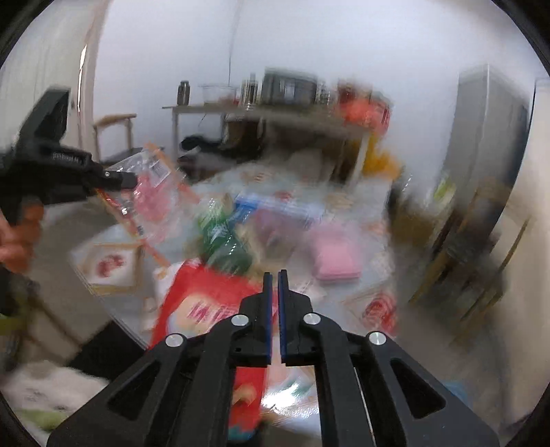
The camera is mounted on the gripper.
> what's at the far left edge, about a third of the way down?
a black robotic gripper or mechanical part
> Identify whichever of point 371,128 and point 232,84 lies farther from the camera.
point 232,84
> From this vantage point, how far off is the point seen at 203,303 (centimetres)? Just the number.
23.7
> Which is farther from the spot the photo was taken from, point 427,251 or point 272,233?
point 427,251
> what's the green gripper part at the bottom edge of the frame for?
it's black, not green; looks like part of the gripper
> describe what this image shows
A blurry, washed-out view of an indoor room with black gripper parts at the left and bottom, a jumble of colourful items in the middle, and a table or counter with things on it behind.
